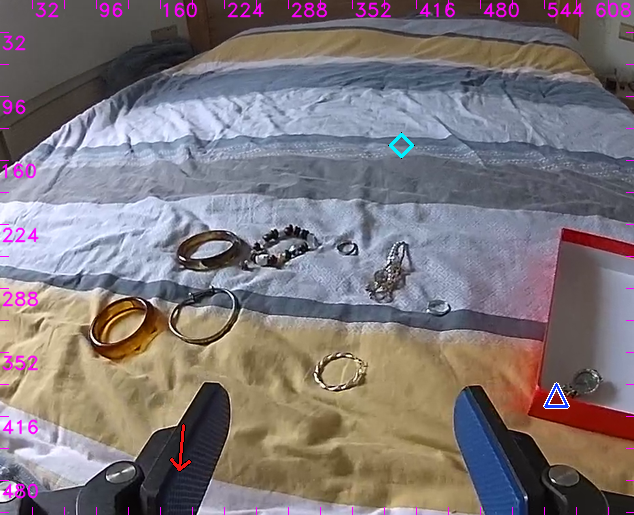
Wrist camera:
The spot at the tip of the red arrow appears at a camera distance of 0.077 metres.
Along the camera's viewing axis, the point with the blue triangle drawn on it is 0.249 metres out.
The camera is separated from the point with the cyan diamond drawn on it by 0.685 metres.
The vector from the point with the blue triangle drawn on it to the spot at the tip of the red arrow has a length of 0.267 metres.
